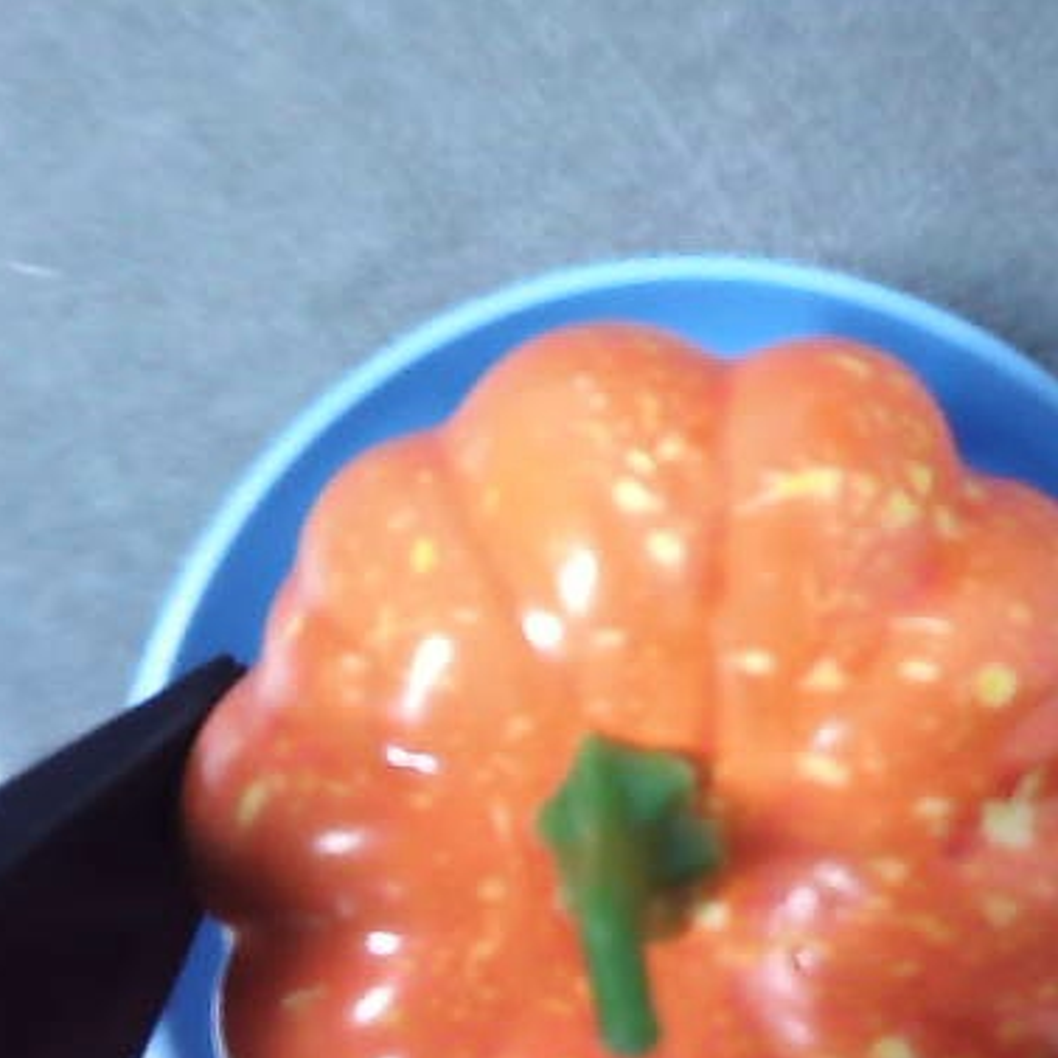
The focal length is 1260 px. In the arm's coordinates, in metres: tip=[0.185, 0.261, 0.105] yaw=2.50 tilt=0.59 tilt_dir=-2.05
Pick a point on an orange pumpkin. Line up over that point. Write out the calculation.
Orange pumpkin: pixel (722, 596)
Where the gripper would land: (689, 692)
Gap right in the image ≈ 0.005 m
Gap up in the image ≈ 0.008 m
Image right, in the arm's axes = (cos(yaw), sin(yaw)) = (cos(2.50), sin(2.50)) = (-0.801, 0.598)
Image up, in the arm's axes = (-sin(yaw), cos(yaw)) = (-0.598, -0.801)
Move = gap right · image right + gap up · image up = 0.005 · (-0.801, 0.598) + 0.008 · (-0.598, -0.801) = (-0.009, -0.003) m
New position = tip + move = (0.185, 0.261) + (-0.009, -0.003) = (0.176, 0.258) m
Length of the move = √((-0.009)² + (-0.003)²) = 0.009 m
Lined up already (within 0.02 m)? 0.009 < 0.02, so yes
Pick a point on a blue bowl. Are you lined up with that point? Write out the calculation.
Blue bowl: pixel (1022, 422)
Where the gripper would land: (689, 692)
Gap right in the image ≈ 0.038 m
Gap up in the image ≈ 0.032 m
Image right, in the arm's axes = (cos(yaw), sin(yaw)) = (cos(2.50), sin(2.50)) = (-0.801, 0.598)
Image up, in the arm's axes = (-sin(yaw), cos(yaw)) = (-0.598, -0.801)
Move = gap right · image right + gap up · image up = 0.038 · (-0.801, 0.598) + 0.032 · (-0.598, -0.801) = (-0.050, -0.003) m
New position = tip + move = (0.185, 0.261) + (-0.050, -0.003) = (0.135, 0.258) m
Length of the move = √((-0.050)² + (-0.003)²) = 0.050 m
Lined up (within 0.02 m)? 0.050 ≥ 0.02, so no
